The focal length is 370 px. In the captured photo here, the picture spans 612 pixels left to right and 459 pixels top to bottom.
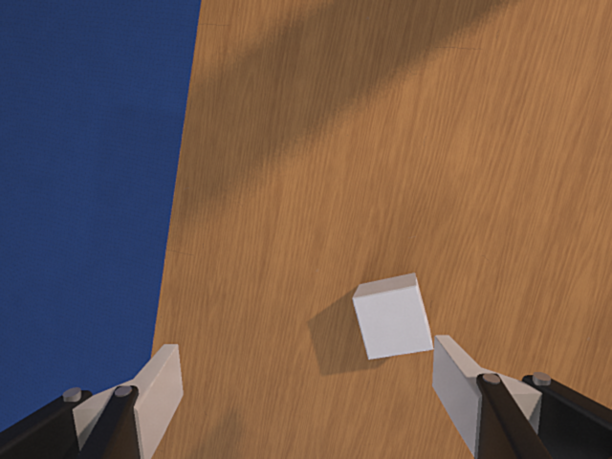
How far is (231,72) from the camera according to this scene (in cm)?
30.1

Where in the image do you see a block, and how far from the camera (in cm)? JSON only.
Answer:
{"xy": [392, 316], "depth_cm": 24.1}

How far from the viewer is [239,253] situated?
0.312 m

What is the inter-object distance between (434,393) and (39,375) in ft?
4.584

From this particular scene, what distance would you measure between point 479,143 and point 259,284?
7.82 inches

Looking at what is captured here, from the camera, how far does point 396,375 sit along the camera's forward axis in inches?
11.29

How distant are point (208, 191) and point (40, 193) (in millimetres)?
1124

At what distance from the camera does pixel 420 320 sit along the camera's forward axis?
0.777 ft

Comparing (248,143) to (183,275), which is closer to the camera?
(248,143)

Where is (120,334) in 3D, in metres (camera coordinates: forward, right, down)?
(1.119, -0.563, 0.317)

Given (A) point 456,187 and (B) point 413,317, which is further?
(A) point 456,187

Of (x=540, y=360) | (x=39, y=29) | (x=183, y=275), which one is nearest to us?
(x=540, y=360)

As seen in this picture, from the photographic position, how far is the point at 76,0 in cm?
106.0

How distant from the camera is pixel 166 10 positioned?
99.1cm

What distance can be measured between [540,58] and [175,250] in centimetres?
31.2

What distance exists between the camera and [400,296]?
239 mm

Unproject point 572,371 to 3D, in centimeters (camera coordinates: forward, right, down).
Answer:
(25.5, 18.4, 9.8)

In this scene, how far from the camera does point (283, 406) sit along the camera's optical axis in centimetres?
31.4
